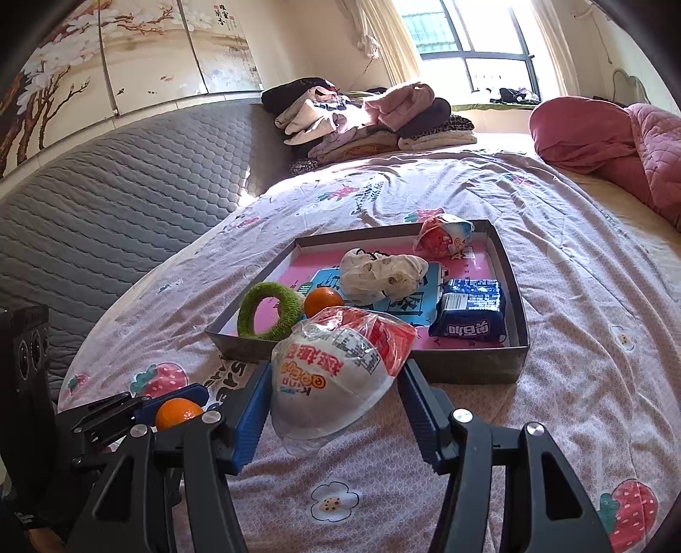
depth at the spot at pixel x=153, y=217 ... 68 cm.
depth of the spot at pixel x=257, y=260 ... 44 cm.
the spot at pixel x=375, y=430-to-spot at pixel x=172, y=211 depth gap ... 59 cm.
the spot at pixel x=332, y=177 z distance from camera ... 82 cm.
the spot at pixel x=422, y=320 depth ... 23 cm.
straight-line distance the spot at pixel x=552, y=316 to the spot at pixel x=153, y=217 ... 99 cm.
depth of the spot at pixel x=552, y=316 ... 17 cm.
